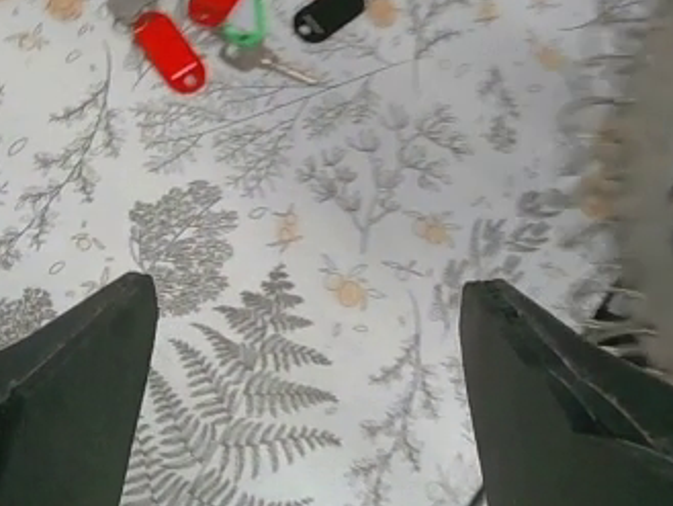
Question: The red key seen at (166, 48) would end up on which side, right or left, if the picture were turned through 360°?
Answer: Left

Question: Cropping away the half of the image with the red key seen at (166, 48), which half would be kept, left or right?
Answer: Right

